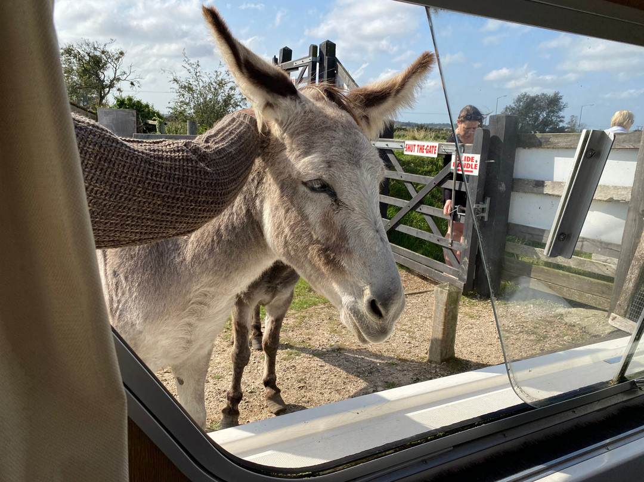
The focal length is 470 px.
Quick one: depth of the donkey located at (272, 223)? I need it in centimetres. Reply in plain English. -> Somewhere near 105.9 centimeters.
